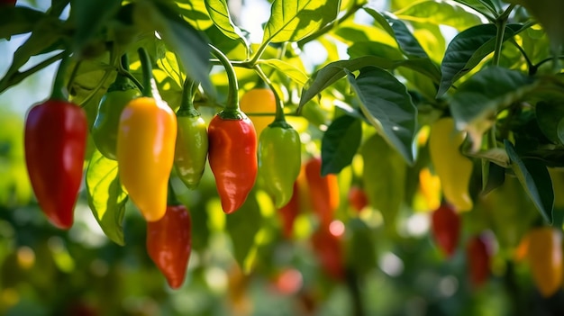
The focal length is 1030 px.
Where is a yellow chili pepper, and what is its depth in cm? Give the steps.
Pixel: (450, 163)
Endpoints: (440, 119), (462, 211)
Span in the image = √((462 - 440)² + (211 - 119)²) = 95 px
Physical span ≈ 5.8 cm
Depth = focal length · physical span / span in the image = 1030 · 5.8 / 95 = 62.9 cm
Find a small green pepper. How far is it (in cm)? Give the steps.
Pixel: (190, 141)
Endpoints: (188, 79), (192, 189)
Span in the image = √((192 - 188)² + (189 - 79)²) = 110 px
Physical span ≈ 6.0 cm
Depth = focal length · physical span / span in the image = 1030 · 6.0 / 110 = 56.2 cm
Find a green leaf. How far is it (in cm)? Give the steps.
Pixel: (387, 108)
Endpoints: (364, 67), (413, 158)
Span in the image = √((413 - 364)² + (158 - 67)²) = 103 px
Physical span ≈ 5.3 cm
Depth = focal length · physical span / span in the image = 1030 · 5.3 / 103 = 53.0 cm
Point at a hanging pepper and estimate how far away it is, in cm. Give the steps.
Pixel: (57, 153)
Endpoints: (57, 225), (64, 58)
Span in the image = √((64 - 57)² + (225 - 58)²) = 167 px
Physical span ≈ 8.2 cm
Depth = focal length · physical span / span in the image = 1030 · 8.2 / 167 = 50.6 cm
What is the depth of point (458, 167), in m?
0.628
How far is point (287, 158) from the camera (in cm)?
61.7
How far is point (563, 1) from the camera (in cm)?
47.1
